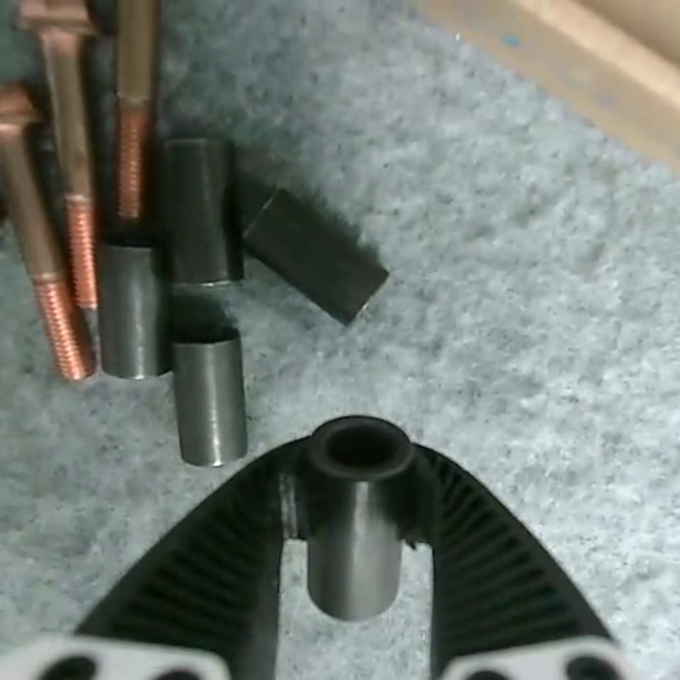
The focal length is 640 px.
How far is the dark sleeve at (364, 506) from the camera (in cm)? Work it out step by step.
True size ≈ 3.9 cm
Endpoints: (364, 418), (364, 619)
Size in the image = 619 - 418 = 201 px
Distance from the camera = focal length * true size / size in the image = 640 * 3.9 / 201 = 12.4 cm
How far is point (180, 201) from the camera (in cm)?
14.7
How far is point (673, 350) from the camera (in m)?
0.166
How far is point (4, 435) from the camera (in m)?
0.179
